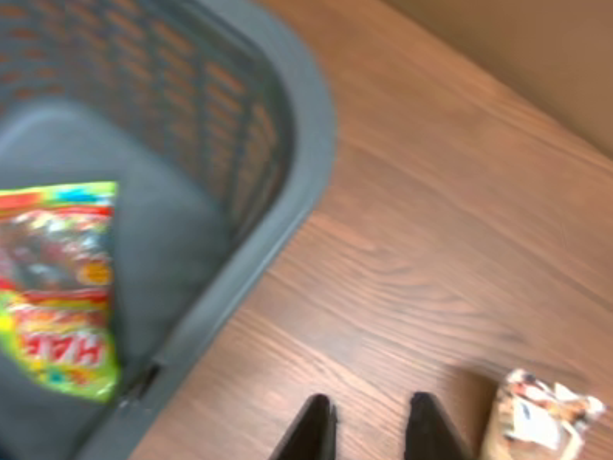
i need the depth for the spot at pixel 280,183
~9.1in
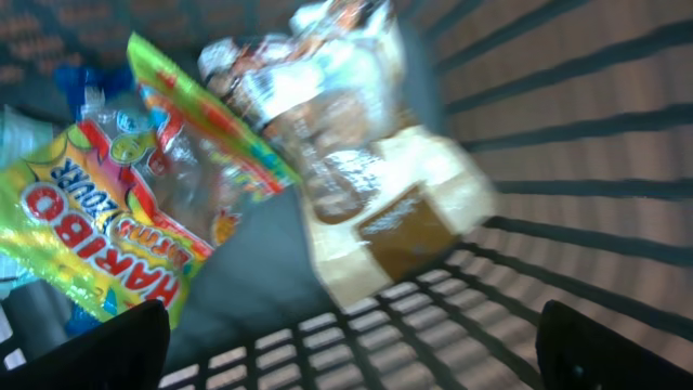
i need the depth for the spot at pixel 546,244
~9.5in
